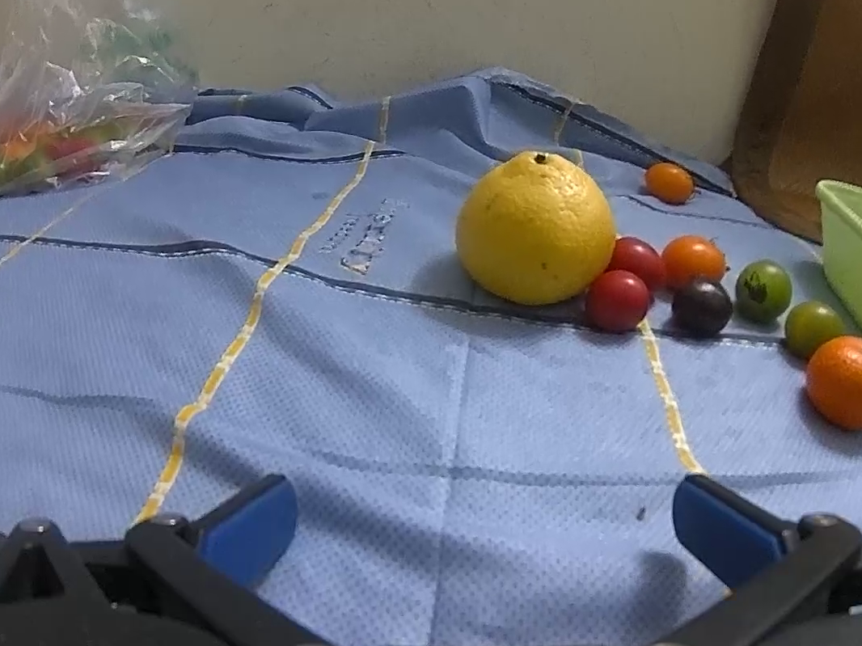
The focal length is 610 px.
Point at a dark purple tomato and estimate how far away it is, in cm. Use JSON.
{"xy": [703, 306], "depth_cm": 24.3}
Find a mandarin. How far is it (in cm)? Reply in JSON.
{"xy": [851, 381], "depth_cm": 19.7}
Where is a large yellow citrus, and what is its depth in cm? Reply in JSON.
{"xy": [537, 227], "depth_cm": 22.2}
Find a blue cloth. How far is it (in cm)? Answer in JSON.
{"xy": [74, 304], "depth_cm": 20.4}
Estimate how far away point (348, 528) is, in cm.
14.4
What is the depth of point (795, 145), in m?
0.466
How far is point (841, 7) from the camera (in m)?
0.384
